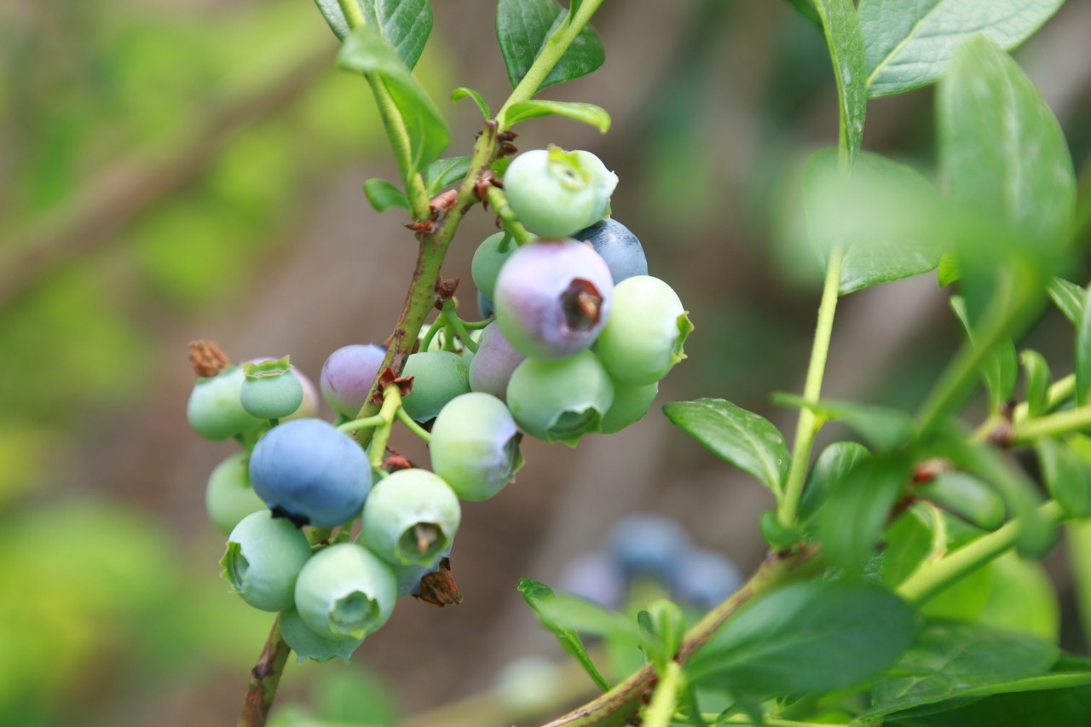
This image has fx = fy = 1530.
- Now find how far the blueberry at column 311, row 473 is from the green stem at column 813, row 392. Use centimeters. A rough figure will do. Leave out the unit.
= 6
- Compute the depth of the green stem at column 813, row 392 in camera coordinates. Use centimeters. A rough figure will do. Leave out the unit.
= 18
- How far off is the unripe green blueberry at column 560, row 397 from whoever took this picture, in centimeters? A rough figure will do. Leave out the unit.
= 17
